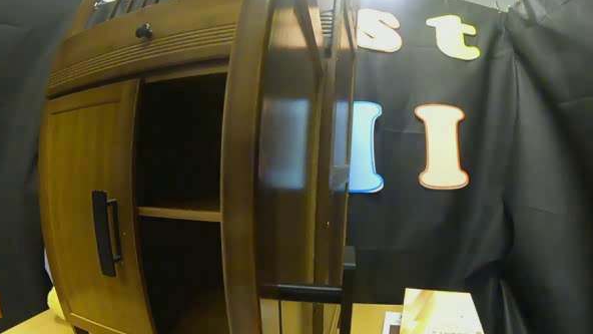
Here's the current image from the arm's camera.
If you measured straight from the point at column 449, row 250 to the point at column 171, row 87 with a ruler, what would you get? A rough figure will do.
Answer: about 90 centimeters
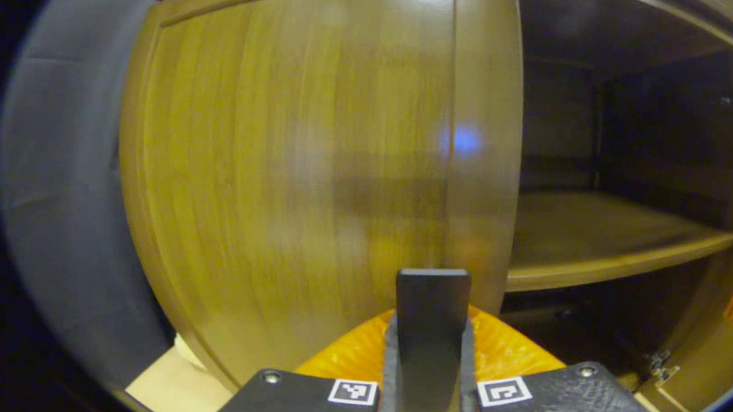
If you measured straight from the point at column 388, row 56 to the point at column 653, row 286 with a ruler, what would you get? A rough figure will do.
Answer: about 48 centimeters
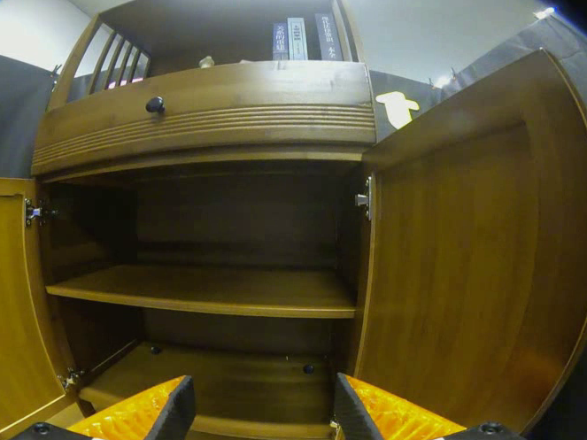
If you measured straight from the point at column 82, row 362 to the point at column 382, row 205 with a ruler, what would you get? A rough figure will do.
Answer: about 64 centimeters
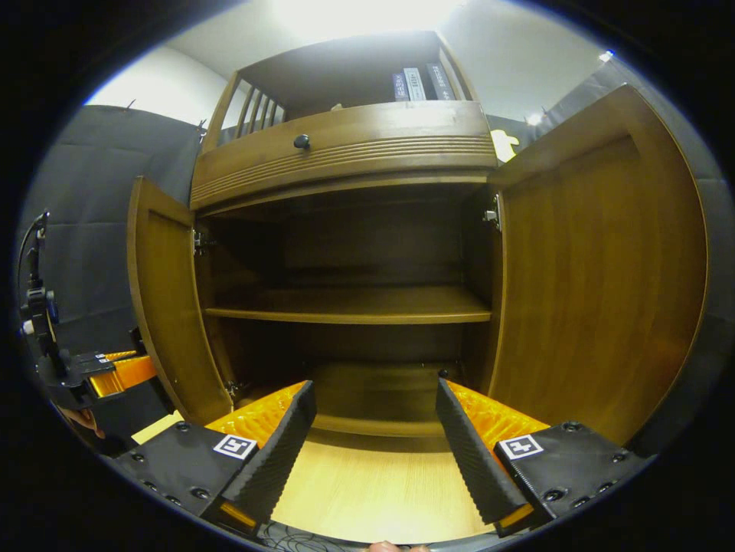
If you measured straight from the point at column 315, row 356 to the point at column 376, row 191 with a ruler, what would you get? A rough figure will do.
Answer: about 63 centimeters
